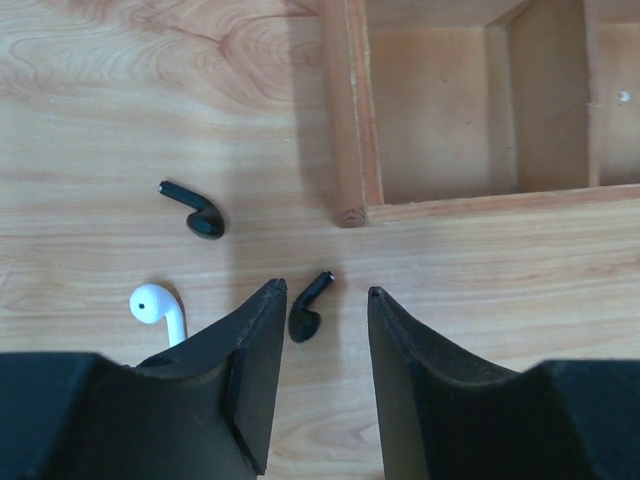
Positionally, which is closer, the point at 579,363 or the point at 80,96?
the point at 579,363

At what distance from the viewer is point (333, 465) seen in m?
0.175

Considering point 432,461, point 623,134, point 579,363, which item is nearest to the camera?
point 579,363

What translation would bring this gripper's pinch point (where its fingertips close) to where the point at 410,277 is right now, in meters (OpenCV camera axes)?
(0.039, -0.003, 0.030)

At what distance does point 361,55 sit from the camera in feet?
0.414

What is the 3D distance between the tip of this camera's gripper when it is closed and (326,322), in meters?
0.030

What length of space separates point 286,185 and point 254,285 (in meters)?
0.046

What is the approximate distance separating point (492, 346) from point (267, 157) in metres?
0.137

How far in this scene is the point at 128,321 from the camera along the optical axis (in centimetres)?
16.2

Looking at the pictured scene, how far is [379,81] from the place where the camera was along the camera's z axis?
0.569 feet

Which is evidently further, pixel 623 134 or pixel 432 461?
pixel 623 134

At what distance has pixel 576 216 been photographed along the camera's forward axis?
192mm

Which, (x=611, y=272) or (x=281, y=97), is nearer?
(x=281, y=97)

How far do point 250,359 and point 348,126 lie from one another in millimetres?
88

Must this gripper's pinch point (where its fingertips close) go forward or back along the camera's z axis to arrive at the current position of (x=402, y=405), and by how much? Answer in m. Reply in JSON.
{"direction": "back", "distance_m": 0.074}

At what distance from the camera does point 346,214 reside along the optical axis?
153 mm

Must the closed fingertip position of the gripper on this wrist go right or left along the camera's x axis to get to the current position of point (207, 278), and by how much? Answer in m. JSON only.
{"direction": "left", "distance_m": 0.050}

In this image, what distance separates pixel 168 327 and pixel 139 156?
0.236 ft

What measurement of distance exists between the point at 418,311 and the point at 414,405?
0.118m

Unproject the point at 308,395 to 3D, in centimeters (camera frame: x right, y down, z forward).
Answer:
(-0.8, 6.7, 17.3)

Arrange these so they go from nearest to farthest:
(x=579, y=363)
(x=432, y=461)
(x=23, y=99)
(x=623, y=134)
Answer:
(x=579, y=363) → (x=432, y=461) → (x=23, y=99) → (x=623, y=134)

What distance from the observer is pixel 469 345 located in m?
0.184

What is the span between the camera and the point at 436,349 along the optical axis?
85mm

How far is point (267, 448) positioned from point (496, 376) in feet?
0.248

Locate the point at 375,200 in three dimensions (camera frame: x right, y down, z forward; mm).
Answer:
(16, -14, 127)

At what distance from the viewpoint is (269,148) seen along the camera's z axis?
16.9cm

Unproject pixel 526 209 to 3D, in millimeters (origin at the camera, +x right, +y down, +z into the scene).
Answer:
(70, -12, 136)
